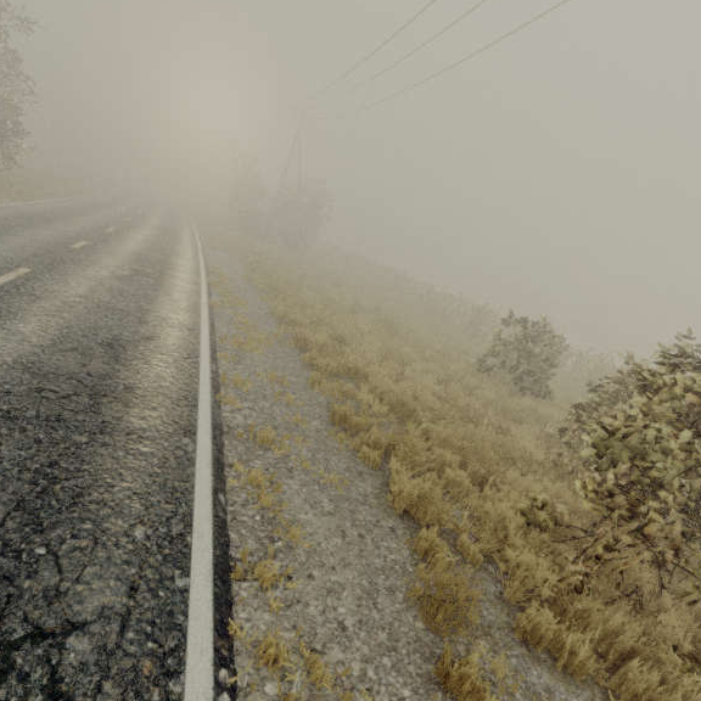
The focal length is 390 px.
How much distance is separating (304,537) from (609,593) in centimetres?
364

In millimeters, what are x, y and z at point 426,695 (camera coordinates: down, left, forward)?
(2511, -548, 2773)

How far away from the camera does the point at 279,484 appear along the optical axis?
14.1 feet

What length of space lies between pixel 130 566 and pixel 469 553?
3.37 m

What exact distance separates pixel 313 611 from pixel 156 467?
2.03 metres

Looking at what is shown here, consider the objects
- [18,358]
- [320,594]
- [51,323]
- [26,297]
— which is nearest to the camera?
[320,594]

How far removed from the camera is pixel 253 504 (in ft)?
13.1

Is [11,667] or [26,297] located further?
[26,297]

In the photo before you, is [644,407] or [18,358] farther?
[18,358]

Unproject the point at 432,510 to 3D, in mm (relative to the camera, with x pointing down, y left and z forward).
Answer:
(1803, -913, 4354)

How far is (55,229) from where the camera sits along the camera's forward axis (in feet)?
41.7

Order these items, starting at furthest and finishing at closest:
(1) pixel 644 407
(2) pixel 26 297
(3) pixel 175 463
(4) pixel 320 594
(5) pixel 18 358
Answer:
(2) pixel 26 297
(5) pixel 18 358
(1) pixel 644 407
(3) pixel 175 463
(4) pixel 320 594

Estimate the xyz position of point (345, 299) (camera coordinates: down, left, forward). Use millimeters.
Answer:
(-2313, 294, 18167)

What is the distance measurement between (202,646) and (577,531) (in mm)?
4656

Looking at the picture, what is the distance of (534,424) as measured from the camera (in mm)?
9202

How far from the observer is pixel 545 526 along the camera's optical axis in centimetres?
498

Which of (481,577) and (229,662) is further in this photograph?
(481,577)

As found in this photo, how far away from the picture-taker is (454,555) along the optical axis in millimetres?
4292

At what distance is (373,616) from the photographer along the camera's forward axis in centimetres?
324

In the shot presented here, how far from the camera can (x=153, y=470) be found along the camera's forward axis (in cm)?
377

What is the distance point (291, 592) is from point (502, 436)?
4.95 m

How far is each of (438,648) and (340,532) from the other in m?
1.33
